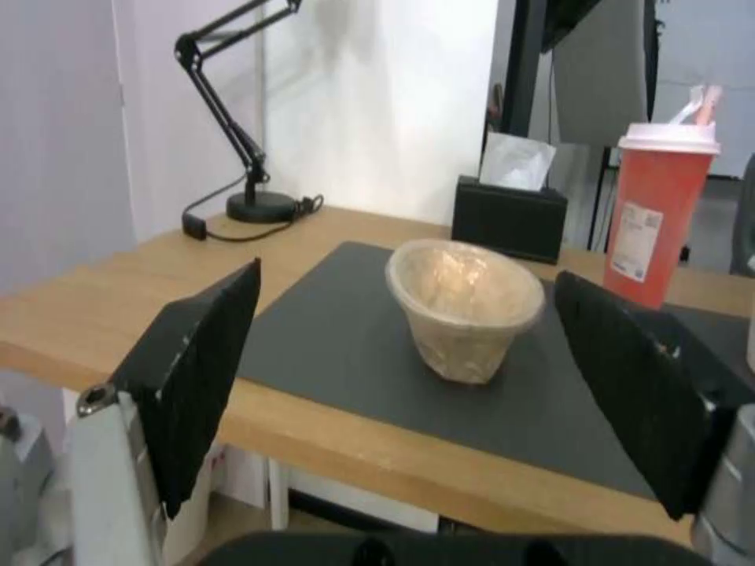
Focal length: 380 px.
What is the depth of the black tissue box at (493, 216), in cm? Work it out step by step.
True size: about 19.3 cm
Edges: (454, 211), (562, 227)
Apparent size = sqrt((562 - 454)^2 + (227 - 211)^2) = 109 px
Depth = focal length * true size / apparent size = 380 * 19.3 / 109 = 67.3 cm
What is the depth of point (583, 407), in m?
0.343
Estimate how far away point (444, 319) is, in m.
0.292
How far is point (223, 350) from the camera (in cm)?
10.6
